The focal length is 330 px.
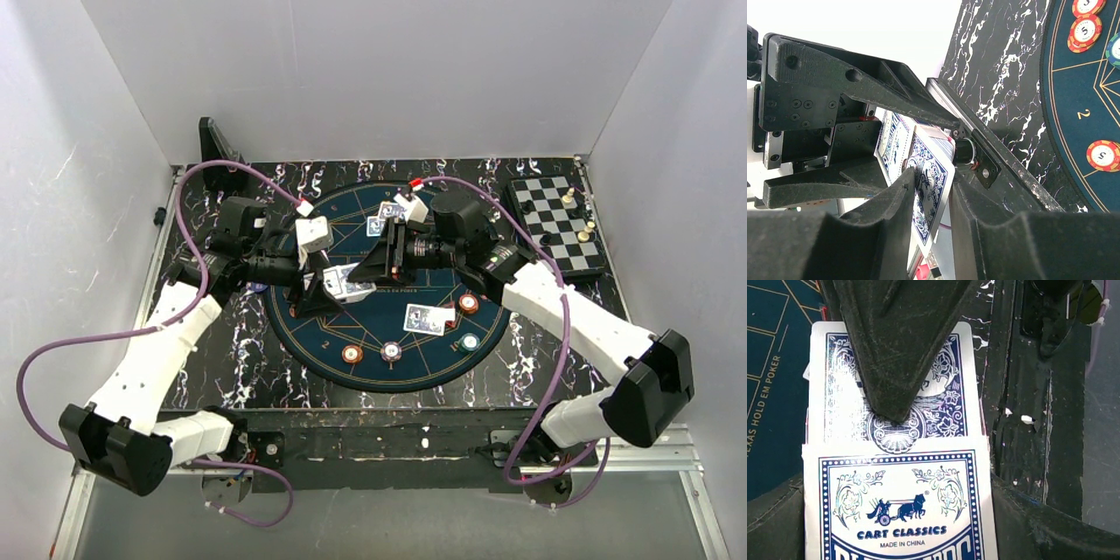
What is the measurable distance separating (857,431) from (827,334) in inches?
1.59

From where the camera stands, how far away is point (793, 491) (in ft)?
0.332

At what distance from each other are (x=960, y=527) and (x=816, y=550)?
0.047m

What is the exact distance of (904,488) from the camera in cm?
11.2

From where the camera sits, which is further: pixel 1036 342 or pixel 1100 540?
pixel 1036 342

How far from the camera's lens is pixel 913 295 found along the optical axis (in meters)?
0.108

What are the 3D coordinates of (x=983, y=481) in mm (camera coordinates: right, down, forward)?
(17, 21, 116)

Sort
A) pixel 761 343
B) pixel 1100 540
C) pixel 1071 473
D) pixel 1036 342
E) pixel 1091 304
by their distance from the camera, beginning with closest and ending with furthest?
pixel 1100 540 → pixel 761 343 → pixel 1071 473 → pixel 1036 342 → pixel 1091 304

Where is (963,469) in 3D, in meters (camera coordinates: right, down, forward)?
(0.010, 0.017, 0.117)

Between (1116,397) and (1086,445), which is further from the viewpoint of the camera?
(1116,397)

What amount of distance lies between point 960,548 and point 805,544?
0.165 ft

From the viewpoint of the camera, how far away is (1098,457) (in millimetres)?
482

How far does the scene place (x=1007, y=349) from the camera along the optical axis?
0.499 m

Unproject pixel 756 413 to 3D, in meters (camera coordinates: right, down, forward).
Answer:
(-0.210, -0.007, 0.375)

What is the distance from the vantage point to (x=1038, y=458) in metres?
0.458

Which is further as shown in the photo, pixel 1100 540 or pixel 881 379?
pixel 881 379

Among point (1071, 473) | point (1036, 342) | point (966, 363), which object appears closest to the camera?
point (966, 363)

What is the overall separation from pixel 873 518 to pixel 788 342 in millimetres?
369

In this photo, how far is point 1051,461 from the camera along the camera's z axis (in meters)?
0.460

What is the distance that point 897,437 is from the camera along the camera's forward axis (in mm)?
118

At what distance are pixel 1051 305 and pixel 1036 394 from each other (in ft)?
0.491

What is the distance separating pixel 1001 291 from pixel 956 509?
0.482 m

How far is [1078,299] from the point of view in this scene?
1.821 feet
